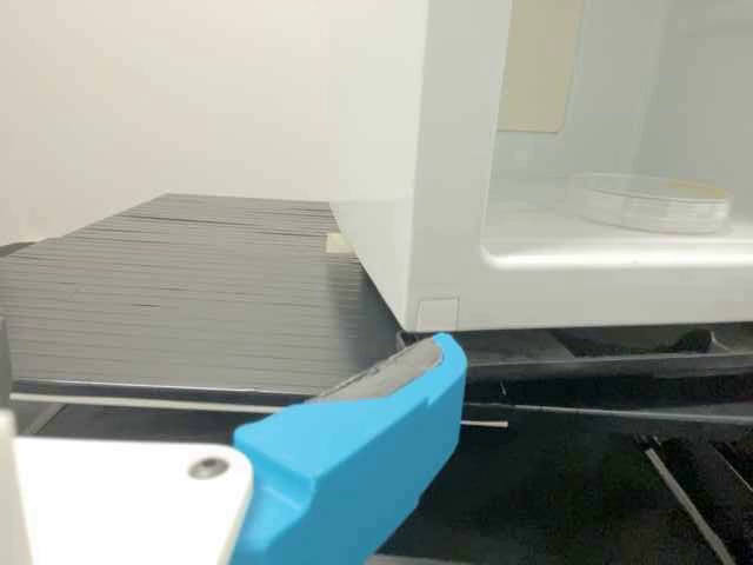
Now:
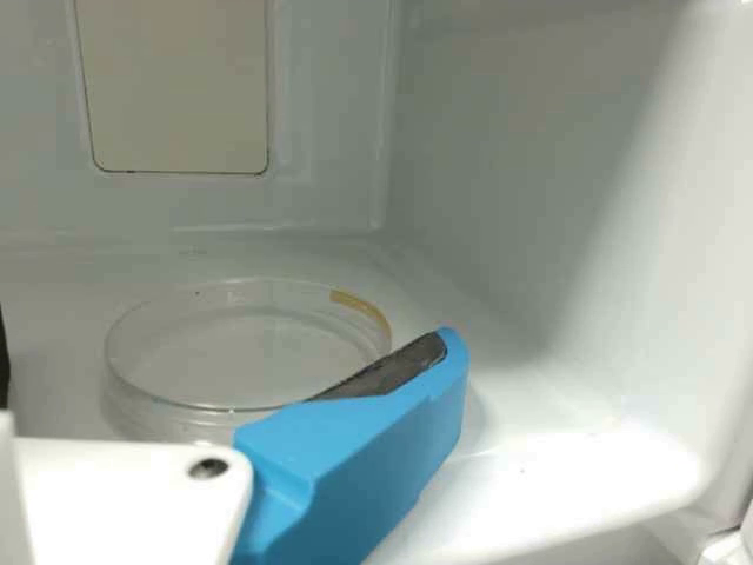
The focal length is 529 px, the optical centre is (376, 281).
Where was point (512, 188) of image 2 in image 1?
out of view
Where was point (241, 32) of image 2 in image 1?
[563, 37]
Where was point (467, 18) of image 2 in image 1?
[735, 23]
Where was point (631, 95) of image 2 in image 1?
out of view
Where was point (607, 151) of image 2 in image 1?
out of view
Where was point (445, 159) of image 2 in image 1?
[709, 114]
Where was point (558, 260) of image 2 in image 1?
out of view
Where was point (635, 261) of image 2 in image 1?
out of view
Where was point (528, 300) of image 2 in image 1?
out of view
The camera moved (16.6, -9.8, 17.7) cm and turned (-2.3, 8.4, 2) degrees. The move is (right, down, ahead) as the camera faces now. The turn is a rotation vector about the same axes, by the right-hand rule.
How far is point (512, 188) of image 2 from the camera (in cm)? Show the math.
Same point in image 1: out of view, so can't triangulate
Estimated depth: about 23.8 cm
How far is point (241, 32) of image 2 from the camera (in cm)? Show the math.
Same point in image 1: (563, 37)
Lens distortion: small
Corrected for the turn = (563, 37) rotated by (2.3, -8.4, -2) degrees = (474, 16)
Shift in x = 474 - 241 = 233 px
Pixels from centre = 474 - 376 = 98 px
Depth = (focal length * move right - pixels from centre * move ahead) / shift = (529 * 16.6 - 98 * 17.7) / 233 = (8781.4 - 1734.6) / 233 = 7046.8 / 233 = 30.2 cm
